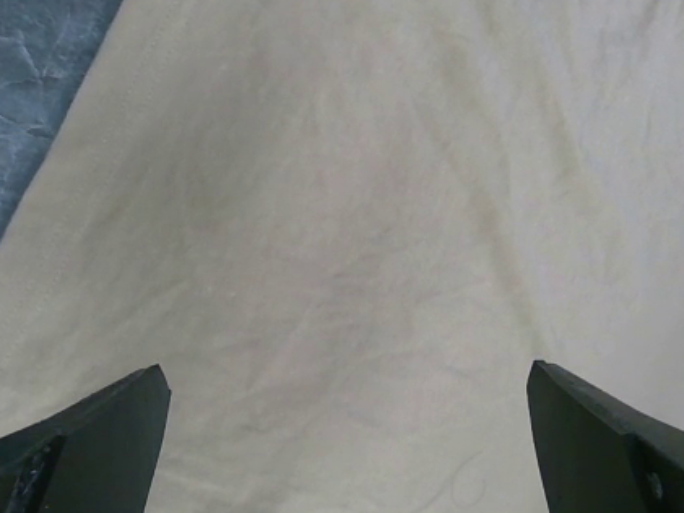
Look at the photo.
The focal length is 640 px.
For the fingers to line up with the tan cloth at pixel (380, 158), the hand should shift 0.6 inches right.
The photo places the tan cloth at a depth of 11.0 inches.
